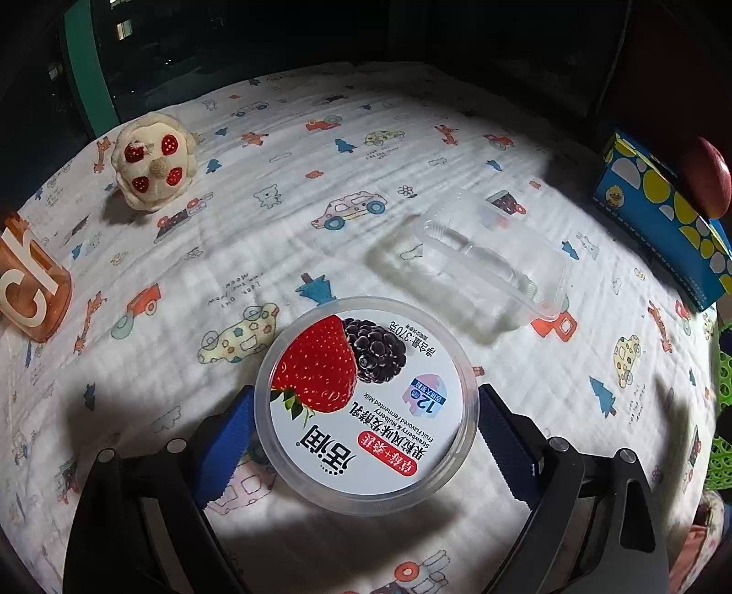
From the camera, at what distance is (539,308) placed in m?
0.144

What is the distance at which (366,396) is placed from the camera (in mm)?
99

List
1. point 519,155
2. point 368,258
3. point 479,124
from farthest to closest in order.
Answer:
point 479,124 → point 519,155 → point 368,258

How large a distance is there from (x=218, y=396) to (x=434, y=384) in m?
0.099

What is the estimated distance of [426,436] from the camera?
9.2cm

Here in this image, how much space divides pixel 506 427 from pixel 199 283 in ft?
0.564

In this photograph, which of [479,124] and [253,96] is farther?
[253,96]

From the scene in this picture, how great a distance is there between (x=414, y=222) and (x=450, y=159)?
0.104 m

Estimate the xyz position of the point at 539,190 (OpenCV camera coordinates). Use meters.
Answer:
(0.163, -0.113, 0.210)

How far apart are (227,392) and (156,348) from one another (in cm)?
5.6

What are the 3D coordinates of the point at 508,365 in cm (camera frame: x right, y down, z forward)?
(7.4, 2.8, 13.1)

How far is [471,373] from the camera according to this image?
10.6 centimetres

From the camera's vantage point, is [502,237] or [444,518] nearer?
[444,518]

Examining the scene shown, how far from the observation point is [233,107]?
0.292 m

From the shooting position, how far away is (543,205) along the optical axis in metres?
0.198

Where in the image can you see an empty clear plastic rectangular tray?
(481, 269)

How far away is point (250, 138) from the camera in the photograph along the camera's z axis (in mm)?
242

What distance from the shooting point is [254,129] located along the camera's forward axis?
0.833 ft
